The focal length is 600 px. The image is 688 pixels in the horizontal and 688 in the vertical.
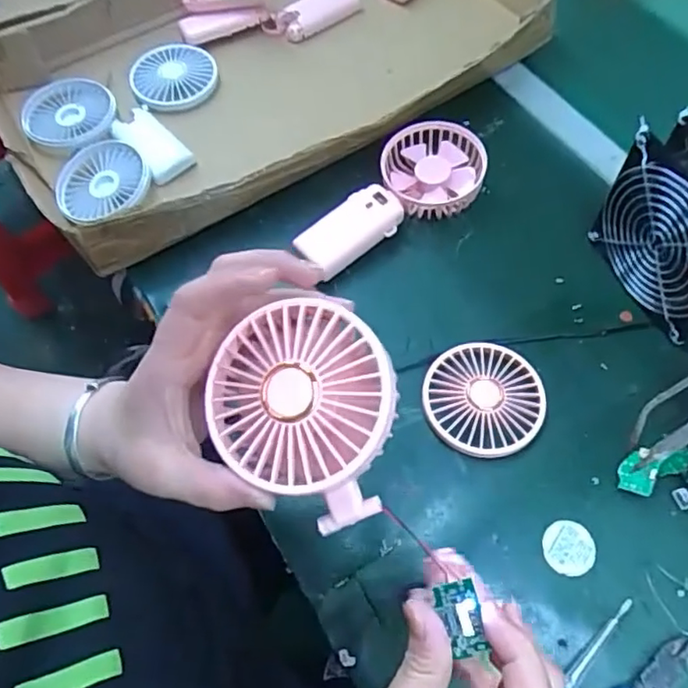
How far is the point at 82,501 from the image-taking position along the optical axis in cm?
32.5

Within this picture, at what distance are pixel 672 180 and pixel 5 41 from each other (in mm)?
593

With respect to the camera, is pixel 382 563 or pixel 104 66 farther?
pixel 104 66

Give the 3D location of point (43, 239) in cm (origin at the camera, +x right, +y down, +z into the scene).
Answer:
(-58.8, -20.5, 117.7)

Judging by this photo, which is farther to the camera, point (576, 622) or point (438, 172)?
point (438, 172)

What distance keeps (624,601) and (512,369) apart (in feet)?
0.56

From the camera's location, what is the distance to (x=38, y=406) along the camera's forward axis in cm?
36.3

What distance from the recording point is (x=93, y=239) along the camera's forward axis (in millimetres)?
474

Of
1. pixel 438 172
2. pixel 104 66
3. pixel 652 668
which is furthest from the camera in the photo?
pixel 104 66

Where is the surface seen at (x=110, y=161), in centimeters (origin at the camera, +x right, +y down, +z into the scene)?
(-21.1, -16.5, 54.4)

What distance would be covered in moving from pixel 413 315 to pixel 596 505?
0.623ft

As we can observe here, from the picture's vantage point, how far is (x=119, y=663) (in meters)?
0.28

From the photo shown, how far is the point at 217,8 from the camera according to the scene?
2.034 feet

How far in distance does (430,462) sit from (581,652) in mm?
148

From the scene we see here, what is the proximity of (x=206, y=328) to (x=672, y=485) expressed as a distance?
1.112ft

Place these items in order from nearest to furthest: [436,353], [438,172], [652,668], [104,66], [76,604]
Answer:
[76,604] < [652,668] < [436,353] < [438,172] < [104,66]

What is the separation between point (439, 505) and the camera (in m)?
0.42

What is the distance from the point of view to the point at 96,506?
0.33 meters

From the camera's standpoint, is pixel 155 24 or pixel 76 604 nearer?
pixel 76 604

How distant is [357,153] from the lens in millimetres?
554

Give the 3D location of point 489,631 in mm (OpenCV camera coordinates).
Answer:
(60, 118, 247)

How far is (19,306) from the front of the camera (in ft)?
4.10

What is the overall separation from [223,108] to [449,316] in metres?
0.44
